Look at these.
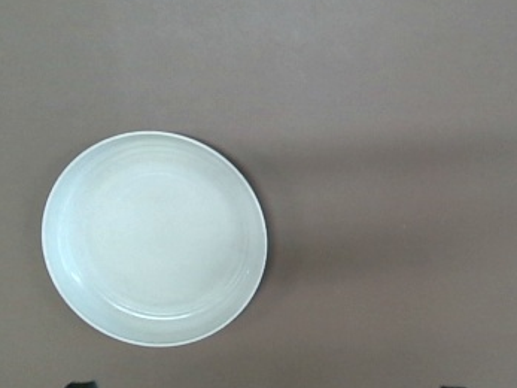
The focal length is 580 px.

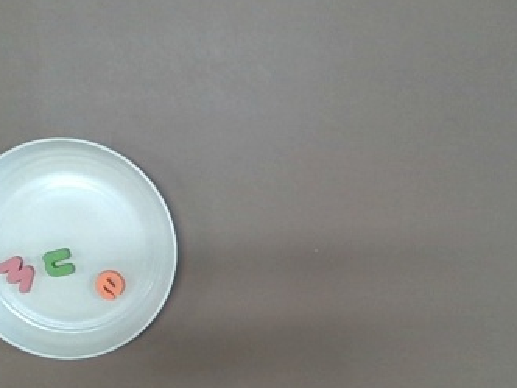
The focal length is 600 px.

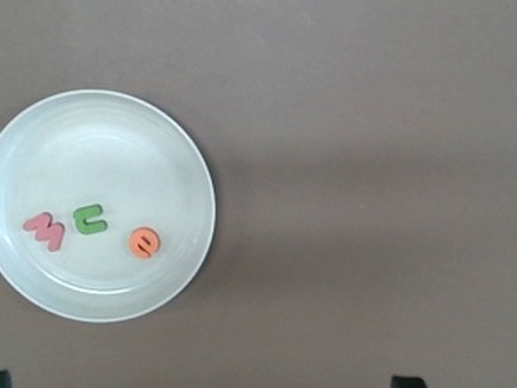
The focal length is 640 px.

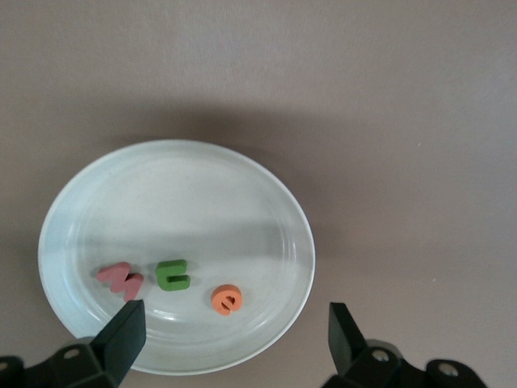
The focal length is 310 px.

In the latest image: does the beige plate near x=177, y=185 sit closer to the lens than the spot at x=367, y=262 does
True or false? true
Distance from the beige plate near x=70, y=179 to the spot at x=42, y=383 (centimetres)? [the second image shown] around 19.8 cm
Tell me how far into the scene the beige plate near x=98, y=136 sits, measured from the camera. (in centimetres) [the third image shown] around 54.1 cm
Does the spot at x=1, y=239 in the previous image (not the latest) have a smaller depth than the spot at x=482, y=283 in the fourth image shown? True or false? false
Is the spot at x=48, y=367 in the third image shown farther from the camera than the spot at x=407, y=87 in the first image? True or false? true
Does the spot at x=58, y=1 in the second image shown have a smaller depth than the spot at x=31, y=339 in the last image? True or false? false
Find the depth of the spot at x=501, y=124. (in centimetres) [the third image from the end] around 56.2 cm
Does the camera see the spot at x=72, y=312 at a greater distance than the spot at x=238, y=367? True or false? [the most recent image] false
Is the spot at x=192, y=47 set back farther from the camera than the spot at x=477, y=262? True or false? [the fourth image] false
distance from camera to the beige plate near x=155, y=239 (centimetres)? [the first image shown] around 54.3 cm
